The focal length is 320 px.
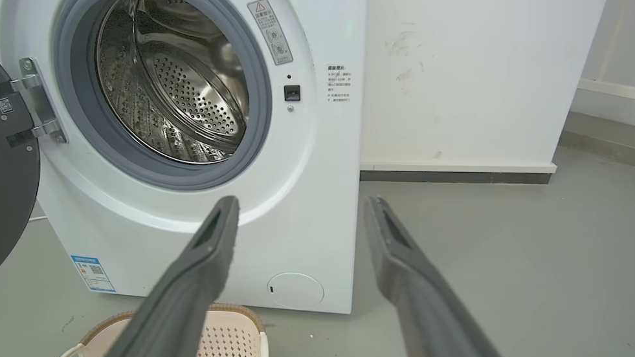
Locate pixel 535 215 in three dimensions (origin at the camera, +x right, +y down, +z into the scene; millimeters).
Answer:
(630, 109, 968)

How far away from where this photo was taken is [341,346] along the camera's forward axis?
62.9 cm

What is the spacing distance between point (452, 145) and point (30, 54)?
1075mm

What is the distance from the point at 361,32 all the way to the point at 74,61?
430 millimetres

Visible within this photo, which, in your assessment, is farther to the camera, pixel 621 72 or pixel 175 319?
pixel 621 72

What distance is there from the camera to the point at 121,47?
725 mm

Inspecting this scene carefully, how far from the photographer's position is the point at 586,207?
0.993 meters

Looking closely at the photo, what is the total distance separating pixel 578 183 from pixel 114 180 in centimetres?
134.5

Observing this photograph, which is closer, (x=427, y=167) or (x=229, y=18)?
(x=229, y=18)

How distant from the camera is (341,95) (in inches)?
16.84

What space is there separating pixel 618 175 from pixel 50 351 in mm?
1709

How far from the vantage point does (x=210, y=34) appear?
0.761 meters

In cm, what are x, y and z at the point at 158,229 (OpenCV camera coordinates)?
(-29.7, 9.6, 57.7)

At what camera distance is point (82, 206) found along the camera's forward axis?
0.568 meters

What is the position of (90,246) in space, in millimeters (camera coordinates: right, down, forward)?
(-470, 141, 624)

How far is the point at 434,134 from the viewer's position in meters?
1.068

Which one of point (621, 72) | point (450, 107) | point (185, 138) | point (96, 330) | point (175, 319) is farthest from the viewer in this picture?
point (621, 72)

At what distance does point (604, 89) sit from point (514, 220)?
2.785ft

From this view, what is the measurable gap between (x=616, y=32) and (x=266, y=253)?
154.2cm

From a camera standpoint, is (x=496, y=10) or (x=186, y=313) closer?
(x=186, y=313)

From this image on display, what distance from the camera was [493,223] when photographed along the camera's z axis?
3.093 feet

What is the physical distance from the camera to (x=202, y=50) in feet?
2.600

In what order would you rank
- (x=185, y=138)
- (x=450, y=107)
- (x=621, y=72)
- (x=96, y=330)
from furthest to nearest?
(x=621, y=72) → (x=450, y=107) → (x=185, y=138) → (x=96, y=330)
